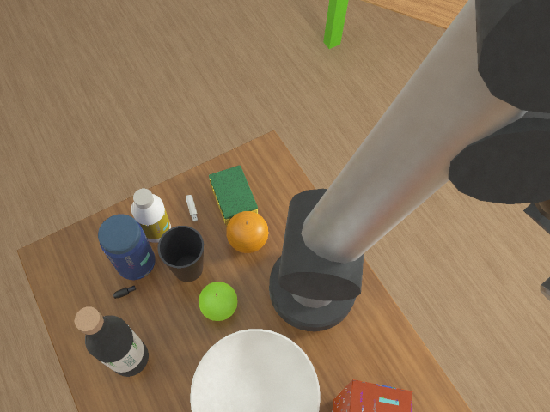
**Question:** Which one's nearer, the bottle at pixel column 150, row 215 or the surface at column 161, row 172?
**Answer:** The bottle at pixel column 150, row 215 is nearer the lens.

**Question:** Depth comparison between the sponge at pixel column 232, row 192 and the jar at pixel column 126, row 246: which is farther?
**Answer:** It's the sponge.

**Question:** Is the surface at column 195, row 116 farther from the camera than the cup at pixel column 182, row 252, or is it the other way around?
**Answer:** the surface at column 195, row 116

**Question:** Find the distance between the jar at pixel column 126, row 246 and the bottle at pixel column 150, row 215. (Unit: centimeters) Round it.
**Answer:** ~8 centimetres

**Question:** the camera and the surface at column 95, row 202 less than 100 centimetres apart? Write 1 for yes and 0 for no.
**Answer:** 0

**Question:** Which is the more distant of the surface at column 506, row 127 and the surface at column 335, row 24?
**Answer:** It would be the surface at column 335, row 24.

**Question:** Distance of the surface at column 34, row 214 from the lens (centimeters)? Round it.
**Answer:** The depth is 182 centimetres.

